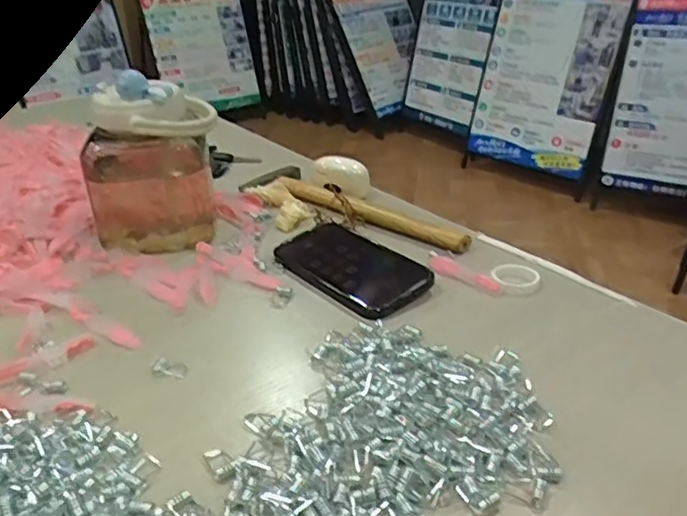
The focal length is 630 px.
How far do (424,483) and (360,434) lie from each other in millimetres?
50

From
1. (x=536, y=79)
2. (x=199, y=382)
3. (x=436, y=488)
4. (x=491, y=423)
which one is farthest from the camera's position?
(x=536, y=79)

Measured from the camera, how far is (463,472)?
34.3cm

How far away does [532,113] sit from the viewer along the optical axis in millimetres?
2772

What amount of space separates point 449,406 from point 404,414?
0.030 meters

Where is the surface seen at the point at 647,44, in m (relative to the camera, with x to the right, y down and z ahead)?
(1.084, -0.763, 2.243)

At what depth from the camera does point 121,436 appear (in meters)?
0.379

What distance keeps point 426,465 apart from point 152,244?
1.238 ft

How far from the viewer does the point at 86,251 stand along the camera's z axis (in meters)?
0.611

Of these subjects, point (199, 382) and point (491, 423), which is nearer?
point (491, 423)

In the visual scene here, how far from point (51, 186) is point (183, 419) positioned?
17.28 inches

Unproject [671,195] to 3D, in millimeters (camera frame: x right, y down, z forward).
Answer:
(1258, -241, 2413)

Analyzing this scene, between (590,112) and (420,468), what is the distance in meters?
2.497

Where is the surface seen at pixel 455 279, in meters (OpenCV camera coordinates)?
(0.095, 0.019, 0.534)

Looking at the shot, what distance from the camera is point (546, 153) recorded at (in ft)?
9.056

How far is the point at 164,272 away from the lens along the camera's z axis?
56.2 cm

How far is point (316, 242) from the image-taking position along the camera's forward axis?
0.589 metres

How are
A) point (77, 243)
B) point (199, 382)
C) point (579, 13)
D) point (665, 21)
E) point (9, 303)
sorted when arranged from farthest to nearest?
point (579, 13) > point (665, 21) > point (77, 243) > point (9, 303) > point (199, 382)

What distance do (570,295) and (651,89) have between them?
214.1 cm

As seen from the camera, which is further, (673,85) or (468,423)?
(673,85)

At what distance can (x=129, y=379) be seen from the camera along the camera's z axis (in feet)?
1.447

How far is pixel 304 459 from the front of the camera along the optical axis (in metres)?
0.354

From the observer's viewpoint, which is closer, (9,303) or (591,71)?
(9,303)
